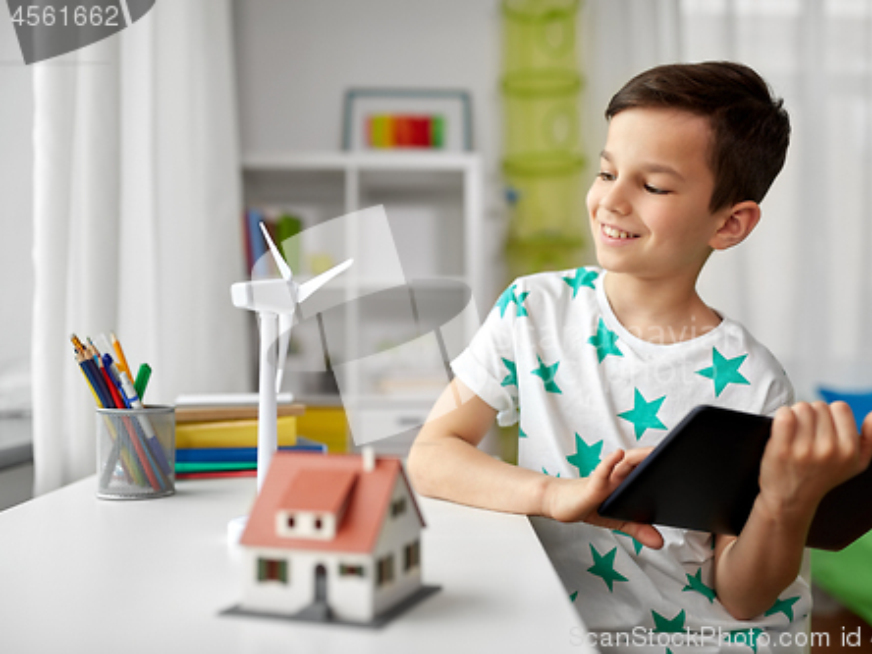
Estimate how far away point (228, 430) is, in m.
1.015
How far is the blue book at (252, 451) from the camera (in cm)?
100.4
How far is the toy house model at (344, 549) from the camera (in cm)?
49.3
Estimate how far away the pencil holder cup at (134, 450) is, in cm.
86.5
